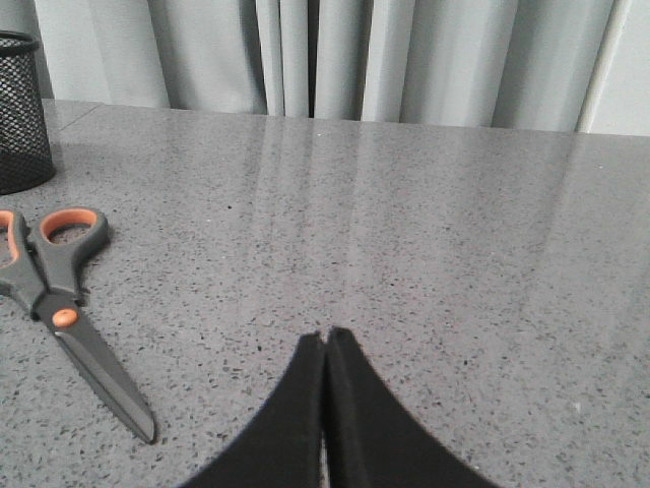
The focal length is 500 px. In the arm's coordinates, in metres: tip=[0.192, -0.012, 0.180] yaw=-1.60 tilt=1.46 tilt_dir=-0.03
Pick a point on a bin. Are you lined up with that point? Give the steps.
Bin: pixel (19, 111)
Spot straight below the gripper: below the image
Offset right in the image ~ -0.207 m
Offset up in the image ~ 0.255 m
Image right, in the arm's axes = (cos(yaw), sin(yaw)) = (cos(-1.60), sin(-1.60)) = (-0.029, -1.000)
Image up, in the arm's axes = (-sin(yaw), cos(yaw)) = (1.000, -0.029)
Move = offset right * image right + offset up * image up = -0.207 * (-0.029, -1.000) + 0.255 * (1.000, -0.029) = (0.261, 0.200) m
Target = tip + move = (0.192, -0.012) + (0.261, 0.200) = (0.453, 0.188) m
Distance to move = sqrt(0.261**2 + 0.200**2) = 0.329 m
Lined up (within 0.02 m)? 0.329 >= 0.02, so no
